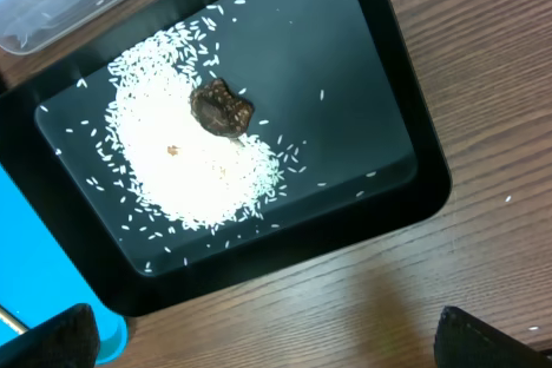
Which way is the black tray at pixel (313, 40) from the fingertips, left or right, and how far?
3.0 cm to the right.
Tool tip moves 30 cm along its heading. Still short of the black tray afterwards? (yes/no)
No.
Which way, up or down in its own camera frame, should the end effector shift to point directly at the black tray?
Up.
